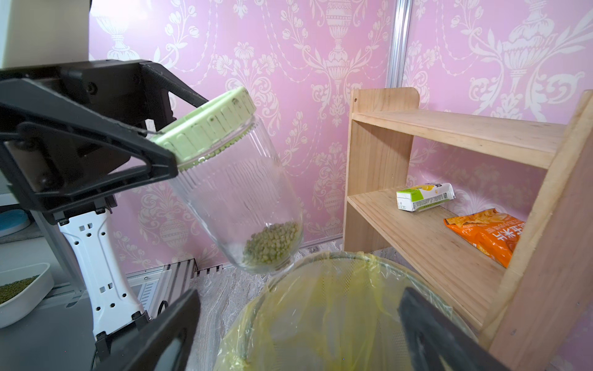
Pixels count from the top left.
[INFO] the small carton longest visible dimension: 14.8 centimetres.
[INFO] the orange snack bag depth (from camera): 36.7 centimetres.
